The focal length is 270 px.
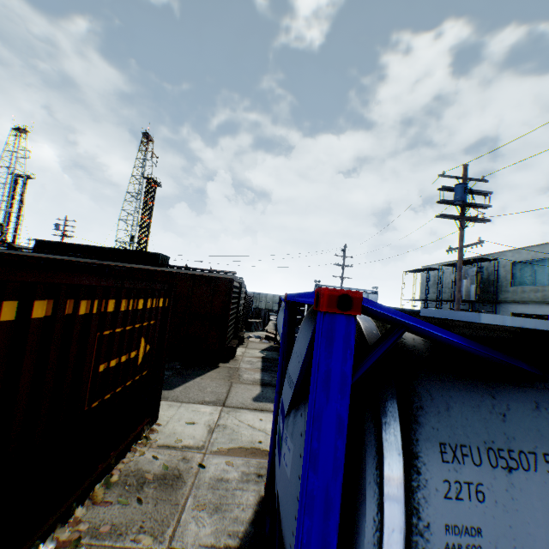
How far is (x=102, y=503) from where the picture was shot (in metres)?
3.61

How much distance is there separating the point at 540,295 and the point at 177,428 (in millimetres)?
30065

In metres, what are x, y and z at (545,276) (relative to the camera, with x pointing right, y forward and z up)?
(22.79, 23.05, -0.18)

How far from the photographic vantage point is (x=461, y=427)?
1649 mm

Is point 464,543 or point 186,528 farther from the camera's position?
point 186,528

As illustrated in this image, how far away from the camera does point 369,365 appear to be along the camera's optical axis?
60.7 inches

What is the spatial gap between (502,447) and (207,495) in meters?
3.94

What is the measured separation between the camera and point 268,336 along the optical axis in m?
18.1

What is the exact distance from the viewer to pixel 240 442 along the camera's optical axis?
5.47 metres

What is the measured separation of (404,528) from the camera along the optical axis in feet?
4.80

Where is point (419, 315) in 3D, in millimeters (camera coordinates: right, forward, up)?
(1328, 2508, -372)

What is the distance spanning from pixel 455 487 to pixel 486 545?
0.30 meters

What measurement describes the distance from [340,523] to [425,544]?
0.44 m

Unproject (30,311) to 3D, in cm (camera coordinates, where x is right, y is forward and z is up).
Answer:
(-221, 248, -34)

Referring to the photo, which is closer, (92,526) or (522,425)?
(522,425)

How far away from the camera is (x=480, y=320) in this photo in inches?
66.3

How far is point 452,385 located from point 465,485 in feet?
1.73

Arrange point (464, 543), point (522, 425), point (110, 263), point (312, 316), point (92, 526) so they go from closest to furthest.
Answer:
point (464, 543) < point (522, 425) < point (312, 316) < point (92, 526) < point (110, 263)

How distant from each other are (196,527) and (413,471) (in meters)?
3.27

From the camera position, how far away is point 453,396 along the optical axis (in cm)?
173

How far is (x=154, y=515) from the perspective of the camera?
351 centimetres

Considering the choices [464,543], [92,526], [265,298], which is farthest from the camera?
[265,298]

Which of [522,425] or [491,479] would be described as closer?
[491,479]
